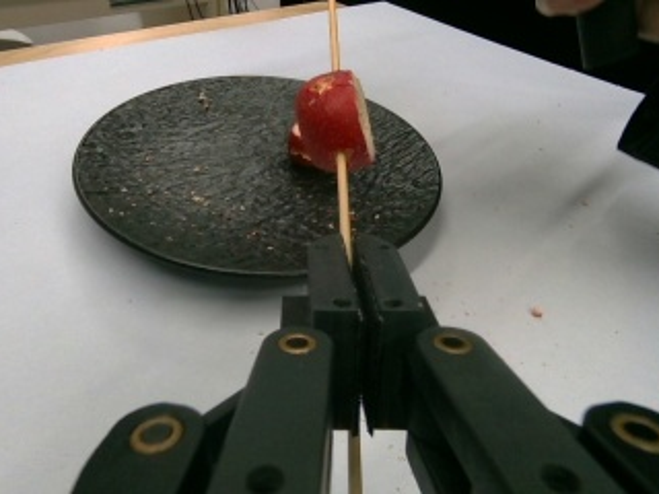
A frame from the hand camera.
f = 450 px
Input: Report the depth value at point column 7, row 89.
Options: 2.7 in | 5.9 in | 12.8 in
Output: 12.8 in
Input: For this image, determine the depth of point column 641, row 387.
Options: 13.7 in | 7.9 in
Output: 7.9 in
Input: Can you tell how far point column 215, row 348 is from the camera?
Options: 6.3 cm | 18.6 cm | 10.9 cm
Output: 18.6 cm
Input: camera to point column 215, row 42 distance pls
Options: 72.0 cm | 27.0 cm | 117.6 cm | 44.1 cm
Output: 44.1 cm
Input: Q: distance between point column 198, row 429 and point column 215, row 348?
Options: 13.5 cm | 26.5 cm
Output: 13.5 cm
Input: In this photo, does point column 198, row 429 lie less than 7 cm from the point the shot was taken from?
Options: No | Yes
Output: Yes
